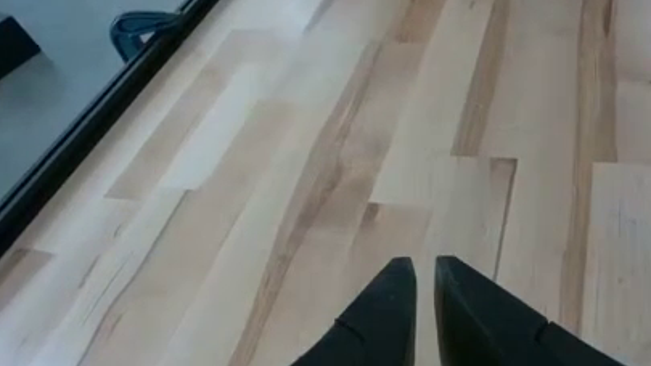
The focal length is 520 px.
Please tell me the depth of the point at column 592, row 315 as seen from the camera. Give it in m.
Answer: 0.237
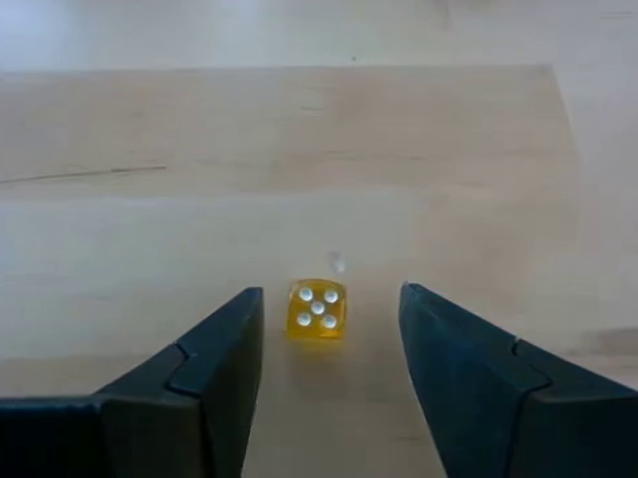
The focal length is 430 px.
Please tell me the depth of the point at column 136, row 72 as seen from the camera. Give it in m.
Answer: 0.136
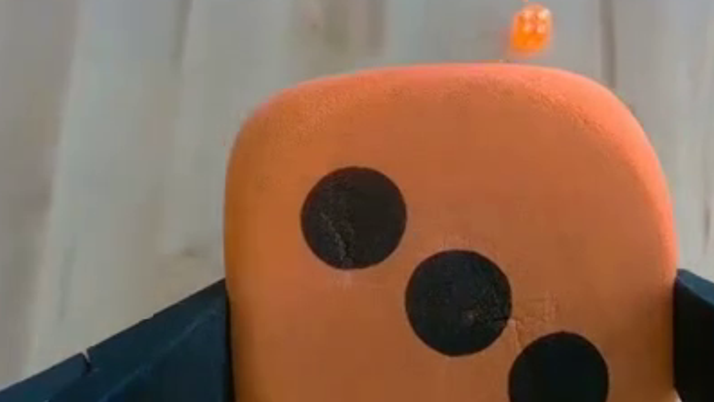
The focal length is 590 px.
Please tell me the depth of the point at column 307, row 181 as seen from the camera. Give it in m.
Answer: 0.095
